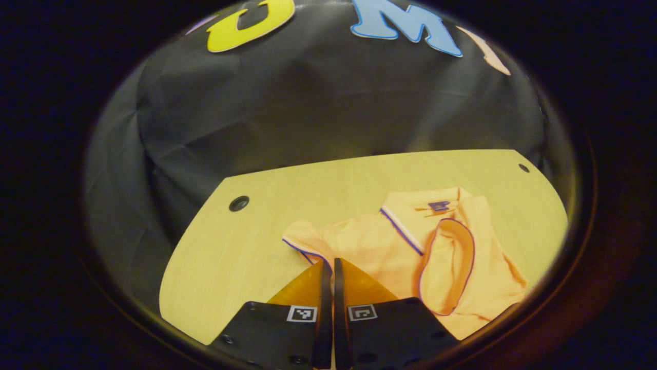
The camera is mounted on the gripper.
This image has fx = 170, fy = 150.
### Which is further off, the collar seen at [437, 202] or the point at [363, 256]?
collar seen at [437, 202]

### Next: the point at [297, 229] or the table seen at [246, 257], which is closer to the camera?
point at [297, 229]

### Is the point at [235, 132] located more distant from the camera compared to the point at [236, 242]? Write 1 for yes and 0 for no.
1

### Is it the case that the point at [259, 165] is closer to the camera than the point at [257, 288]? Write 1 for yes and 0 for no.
0

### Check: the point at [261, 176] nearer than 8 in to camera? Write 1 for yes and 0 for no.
0

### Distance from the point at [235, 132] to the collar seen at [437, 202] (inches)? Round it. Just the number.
20

